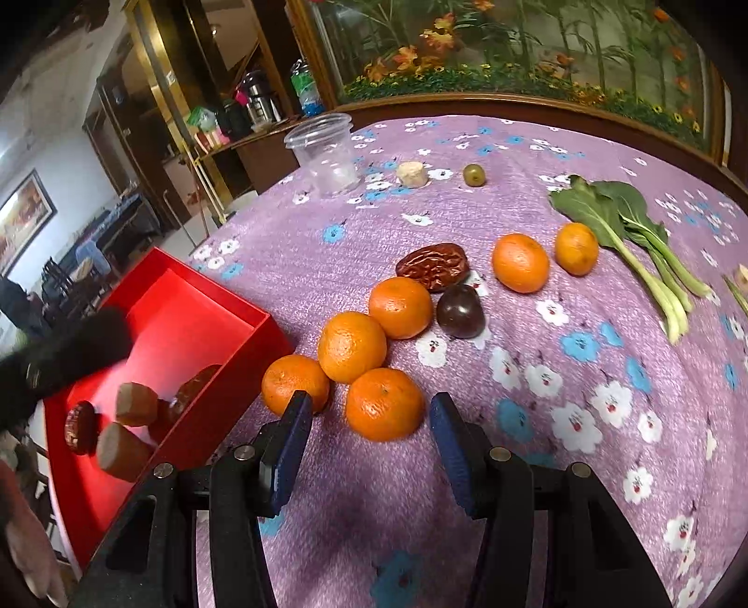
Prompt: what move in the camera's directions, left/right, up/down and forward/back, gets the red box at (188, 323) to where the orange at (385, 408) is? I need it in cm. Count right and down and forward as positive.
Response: (15, 3, -9)

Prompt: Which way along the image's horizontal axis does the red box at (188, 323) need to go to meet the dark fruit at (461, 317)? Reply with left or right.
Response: right

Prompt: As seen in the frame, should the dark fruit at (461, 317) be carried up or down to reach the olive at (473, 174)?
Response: up

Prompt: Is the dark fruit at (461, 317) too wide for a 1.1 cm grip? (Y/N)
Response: Y

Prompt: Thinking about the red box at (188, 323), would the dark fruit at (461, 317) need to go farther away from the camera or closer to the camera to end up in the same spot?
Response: farther

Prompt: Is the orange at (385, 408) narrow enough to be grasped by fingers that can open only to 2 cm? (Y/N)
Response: N

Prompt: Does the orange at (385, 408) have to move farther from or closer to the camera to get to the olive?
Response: farther

